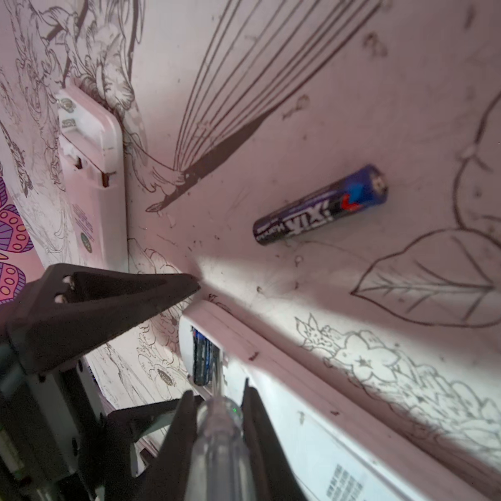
Please compute the straight-line distance between the screwdriver at x=216, y=451 and the loose battery at x=320, y=213.
=> 63 millimetres.
What is the real-world size of the loose battery at its longest?
=> 43 millimetres.
